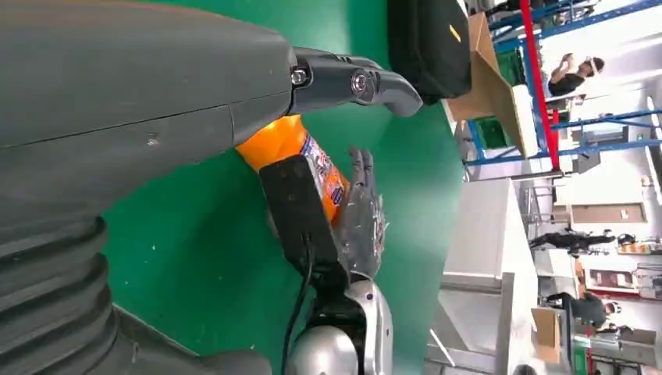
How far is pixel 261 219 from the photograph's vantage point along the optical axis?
37.7 cm

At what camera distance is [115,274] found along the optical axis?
0.26 meters

